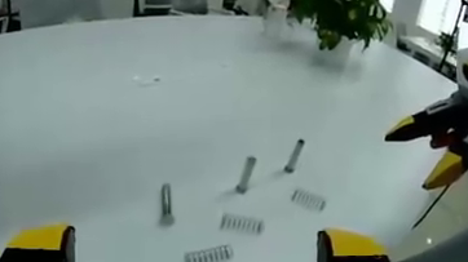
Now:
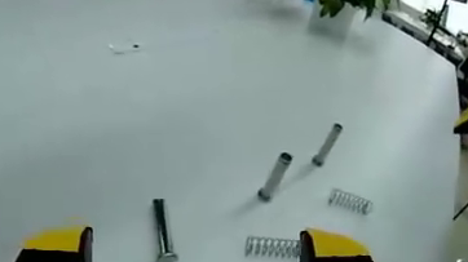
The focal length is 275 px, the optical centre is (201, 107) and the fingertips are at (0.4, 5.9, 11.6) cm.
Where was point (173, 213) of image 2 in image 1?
[175, 193]
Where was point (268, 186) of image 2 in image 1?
[242, 182]
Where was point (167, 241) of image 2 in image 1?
[169, 209]
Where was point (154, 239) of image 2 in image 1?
[160, 209]
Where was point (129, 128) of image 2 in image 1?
[148, 140]
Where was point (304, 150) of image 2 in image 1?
[278, 160]
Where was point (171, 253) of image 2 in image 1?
[170, 215]
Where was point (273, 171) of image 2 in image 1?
[244, 170]
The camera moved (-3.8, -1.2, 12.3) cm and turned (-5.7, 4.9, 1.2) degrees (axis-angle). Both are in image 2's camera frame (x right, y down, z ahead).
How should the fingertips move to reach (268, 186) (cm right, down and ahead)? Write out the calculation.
Match in image 1: (242, 182)
Lens distortion: small
Without the rotation = (242, 182) rotated by (5.7, -4.9, -1.2) degrees = (219, 152)
Disparity in x = 219 - 268 = -49 px
Pixels from centre = 219 - 201 = 18 px
Depth = (focal length × move right - pixels from centre × move ahead) / disparity = (275 × (-3.8) - 18 × 12.3) / (-49) = (-1045 - 221.4) / (-49) = -1266.4 / (-49) = 25.8 cm
Right of the camera ≈ 6.6 cm
Down from the camera ≈ 7.8 cm
From the fingertips = (right, down, depth) - fingertips = (6.6, 7.8, 25.8) - (0.4, 5.9, 11.6) = (6.2, 1.9, 14.2) cm
Between the fingers? no
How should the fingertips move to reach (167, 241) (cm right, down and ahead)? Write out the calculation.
Match in image 1: (169, 209)
Lens distortion: too large to triangulate
Estimated depth ≈ 19.6 cm
Right of the camera ≈ -2.7 cm
Down from the camera ≈ 10.6 cm
From the fingertips = (right, down, depth) - fingertips = (-2.7, 10.6, 19.6) - (0.4, 5.9, 11.6) = (-3.1, 4.7, 8.0) cm
Between the fingers? no
